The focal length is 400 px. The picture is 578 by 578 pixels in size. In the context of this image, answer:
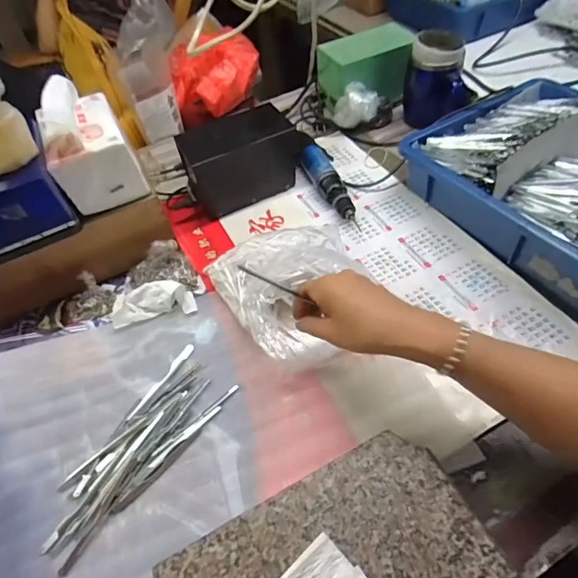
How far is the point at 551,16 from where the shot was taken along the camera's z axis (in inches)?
35.58

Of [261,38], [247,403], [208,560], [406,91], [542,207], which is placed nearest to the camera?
[208,560]

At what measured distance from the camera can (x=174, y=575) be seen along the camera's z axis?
31.1 cm

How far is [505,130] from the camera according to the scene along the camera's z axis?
1.806 feet

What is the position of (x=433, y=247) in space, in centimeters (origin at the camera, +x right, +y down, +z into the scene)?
(19.6, -5.7, 54.0)

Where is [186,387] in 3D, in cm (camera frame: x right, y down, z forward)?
(-11.3, 10.9, 44.0)

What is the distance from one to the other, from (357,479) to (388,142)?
1.869ft

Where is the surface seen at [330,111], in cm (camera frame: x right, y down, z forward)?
(8.1, -34.6, 77.4)

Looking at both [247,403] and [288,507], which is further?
[247,403]

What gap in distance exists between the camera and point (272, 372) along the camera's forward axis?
0.439 metres

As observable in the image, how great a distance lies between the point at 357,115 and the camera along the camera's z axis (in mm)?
697

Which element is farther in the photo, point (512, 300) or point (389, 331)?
point (512, 300)

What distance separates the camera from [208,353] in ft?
1.543

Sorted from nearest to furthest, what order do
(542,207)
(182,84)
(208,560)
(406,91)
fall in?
1. (208,560)
2. (542,207)
3. (406,91)
4. (182,84)

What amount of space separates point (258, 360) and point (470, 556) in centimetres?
25.8

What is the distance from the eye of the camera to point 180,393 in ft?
1.425

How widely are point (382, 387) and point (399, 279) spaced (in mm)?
154

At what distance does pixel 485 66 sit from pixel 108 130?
77.8cm

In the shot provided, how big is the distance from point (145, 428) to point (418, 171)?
1.555 ft

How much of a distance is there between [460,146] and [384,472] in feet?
1.439

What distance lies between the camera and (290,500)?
0.335m

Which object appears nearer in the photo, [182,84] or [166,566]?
[166,566]

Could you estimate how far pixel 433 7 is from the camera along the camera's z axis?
100.0cm
